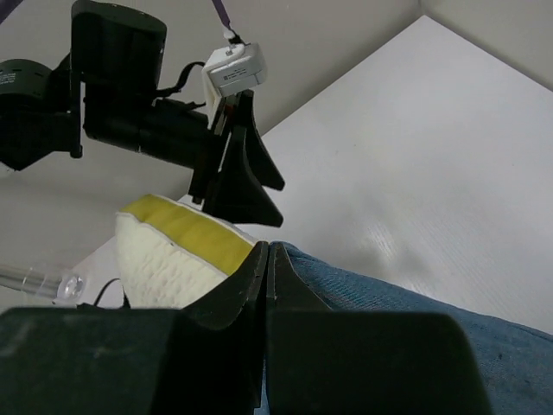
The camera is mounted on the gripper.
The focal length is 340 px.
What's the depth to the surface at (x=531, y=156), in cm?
It's 43.6cm away.

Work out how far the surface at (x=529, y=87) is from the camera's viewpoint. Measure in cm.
Approximately 47.7cm.

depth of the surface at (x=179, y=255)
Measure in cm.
It's 24.7cm away.

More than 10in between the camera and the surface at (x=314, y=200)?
yes

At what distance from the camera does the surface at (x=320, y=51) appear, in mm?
Somewhere near 646mm.

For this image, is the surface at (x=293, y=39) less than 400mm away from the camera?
no

